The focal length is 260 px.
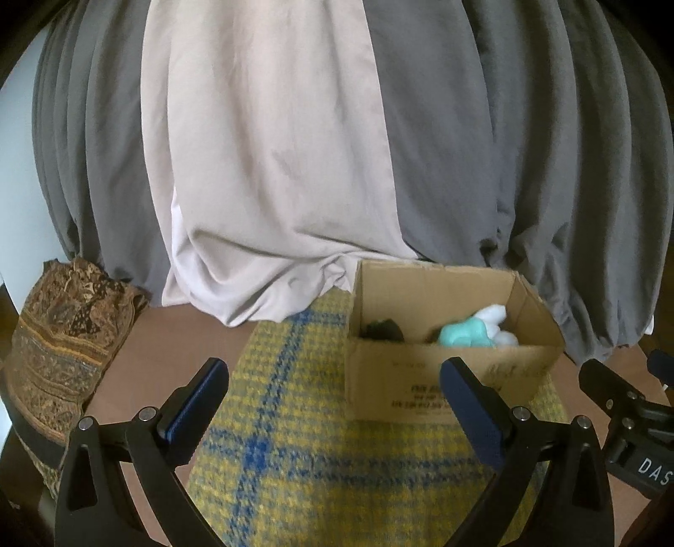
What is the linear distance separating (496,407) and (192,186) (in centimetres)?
40.1

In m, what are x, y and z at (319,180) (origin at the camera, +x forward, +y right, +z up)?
(0.383, -0.023, 0.165)

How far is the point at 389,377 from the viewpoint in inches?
9.20

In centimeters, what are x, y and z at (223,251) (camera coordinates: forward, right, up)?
(41.5, -19.0, 5.9)

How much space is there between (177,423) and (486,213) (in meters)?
0.462

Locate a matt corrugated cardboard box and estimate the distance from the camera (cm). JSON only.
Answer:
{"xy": [421, 391], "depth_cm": 24.0}

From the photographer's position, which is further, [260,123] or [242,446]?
[260,123]

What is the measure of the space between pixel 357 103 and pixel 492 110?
225mm

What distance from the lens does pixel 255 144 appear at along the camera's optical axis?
0.357 meters

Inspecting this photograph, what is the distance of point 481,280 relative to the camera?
316 mm

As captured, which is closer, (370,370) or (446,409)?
(370,370)

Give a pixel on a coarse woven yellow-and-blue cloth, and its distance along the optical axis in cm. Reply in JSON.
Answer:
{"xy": [294, 441], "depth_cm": 27.6}

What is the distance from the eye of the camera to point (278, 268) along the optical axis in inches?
18.41

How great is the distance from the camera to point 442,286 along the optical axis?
332 mm

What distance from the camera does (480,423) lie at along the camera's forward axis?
67 millimetres

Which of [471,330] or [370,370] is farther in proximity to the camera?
[471,330]

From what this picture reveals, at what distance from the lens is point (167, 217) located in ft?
1.469

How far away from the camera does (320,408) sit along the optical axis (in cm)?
31.7

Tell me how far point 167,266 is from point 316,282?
38.4 centimetres
